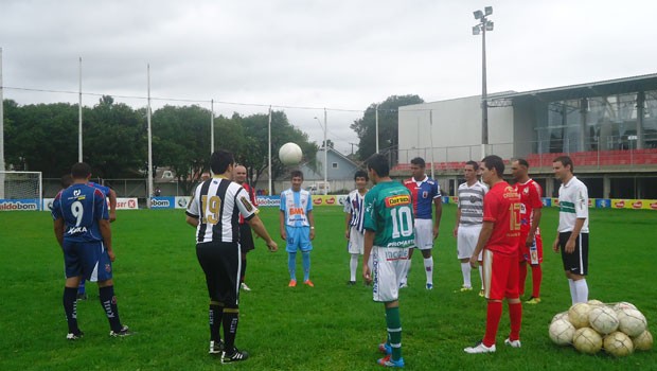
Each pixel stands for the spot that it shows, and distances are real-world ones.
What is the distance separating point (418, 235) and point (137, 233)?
44.4ft

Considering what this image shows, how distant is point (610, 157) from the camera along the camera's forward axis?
41.6m

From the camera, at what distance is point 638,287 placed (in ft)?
32.0

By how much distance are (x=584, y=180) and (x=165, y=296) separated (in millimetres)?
43287

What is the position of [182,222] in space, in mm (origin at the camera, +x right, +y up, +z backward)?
(-7423, -1862, -26297)

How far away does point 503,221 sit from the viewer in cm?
610

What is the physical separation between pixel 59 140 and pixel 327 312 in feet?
171

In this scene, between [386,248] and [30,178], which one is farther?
[30,178]

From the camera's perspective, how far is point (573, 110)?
4691cm

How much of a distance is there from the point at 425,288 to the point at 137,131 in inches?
1934

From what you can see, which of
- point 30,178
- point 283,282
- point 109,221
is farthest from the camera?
point 30,178

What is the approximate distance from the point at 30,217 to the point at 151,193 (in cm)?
1382

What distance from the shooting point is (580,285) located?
731 centimetres

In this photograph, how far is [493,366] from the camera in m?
5.62

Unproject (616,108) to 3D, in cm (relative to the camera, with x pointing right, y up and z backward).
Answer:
(2463, 658, -4419)

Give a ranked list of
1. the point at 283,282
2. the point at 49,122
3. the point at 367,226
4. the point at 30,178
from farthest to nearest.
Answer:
1. the point at 49,122
2. the point at 30,178
3. the point at 283,282
4. the point at 367,226

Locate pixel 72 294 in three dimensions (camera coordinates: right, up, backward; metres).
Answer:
(-3.36, -1.43, -6.78)

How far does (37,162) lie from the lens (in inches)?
2095

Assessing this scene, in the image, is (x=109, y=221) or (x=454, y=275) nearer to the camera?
(x=109, y=221)

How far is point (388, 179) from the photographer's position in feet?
19.4

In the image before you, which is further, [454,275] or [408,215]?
[454,275]

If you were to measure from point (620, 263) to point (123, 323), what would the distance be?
11.6 meters

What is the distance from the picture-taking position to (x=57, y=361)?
19.2 feet
